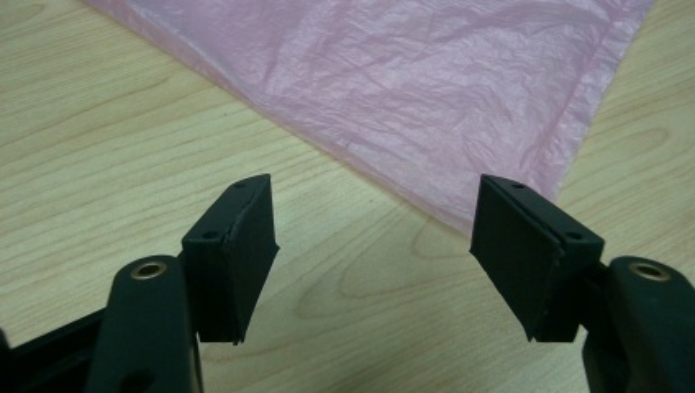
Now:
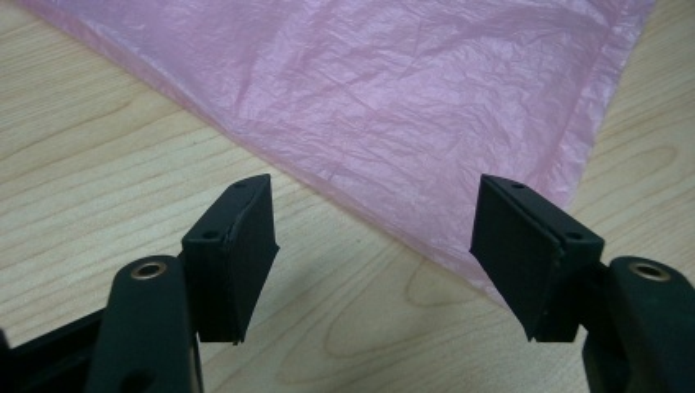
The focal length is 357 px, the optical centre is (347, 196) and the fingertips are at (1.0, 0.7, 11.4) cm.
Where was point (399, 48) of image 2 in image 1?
[412, 36]
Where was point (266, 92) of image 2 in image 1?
[290, 72]
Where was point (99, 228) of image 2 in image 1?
[139, 184]
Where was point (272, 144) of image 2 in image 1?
[295, 116]
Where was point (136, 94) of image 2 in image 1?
[173, 71]
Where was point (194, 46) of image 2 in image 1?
[225, 31]
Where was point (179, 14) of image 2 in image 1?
[212, 3]
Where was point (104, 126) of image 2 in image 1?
[144, 98]
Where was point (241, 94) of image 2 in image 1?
[268, 73]
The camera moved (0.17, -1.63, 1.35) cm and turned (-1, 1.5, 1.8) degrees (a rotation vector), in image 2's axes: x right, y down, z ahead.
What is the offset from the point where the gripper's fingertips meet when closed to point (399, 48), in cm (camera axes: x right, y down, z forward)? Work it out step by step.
In image 1: (412, 36)
Lens distortion: small
With the camera's turn undone = (412, 36) rotated by (1, -1.5, -1.8) degrees = (398, 27)
Shift in y = 27 - 48 = -21 px
Pixels from centre = 27 - 196 = -169 px
Depth = (focal length * move down - pixels from centre * move ahead) / shift = (357 * (-1.63) - (-169) * 1.35) / (-21) = (-581.91 - (-228.15)) / (-21) = -353.76 / (-21) = 16.8 cm
Right of the camera = (x - centre x) * depth / focal length = (399 - 347) * 16.8 / 357 = 2.4 cm
Down from the camera = (y - centre y) * depth / focal length = (48 - 196) * 16.8 / 357 = -7.0 cm
From the fingertips = (right, down, depth) - fingertips = (2.4, -7.0, 16.8) - (1.0, 0.7, 11.4) = (1.4, -7.7, 5.4) cm
Between the fingers? no
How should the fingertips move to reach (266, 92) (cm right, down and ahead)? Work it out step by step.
In image 1: (290, 72)
Lens distortion: small
With the camera's turn undone = (290, 72) rotated by (1, -1.5, -1.8) degrees = (276, 66)
Shift in y = 66 - 92 = -26 px
Pixels from centre = 66 - 196 = -130 px
Depth = (focal length * move down - pixels from centre * move ahead) / shift = (357 * (-1.63) - (-130) * 1.35) / (-26) = (-581.91 - (-175.5)) / (-26) = -406.41 / (-26) = 15.6 cm
Right of the camera = (x - centre x) * depth / focal length = (266 - 347) * 15.6 / 357 = -3.5 cm
Down from the camera = (y - centre y) * depth / focal length = (92 - 196) * 15.6 / 357 = -4.5 cm
From the fingertips = (right, down, depth) - fingertips = (-3.5, -4.5, 15.6) - (1.0, 0.7, 11.4) = (-4.5, -5.2, 4.2) cm
Between the fingers? no
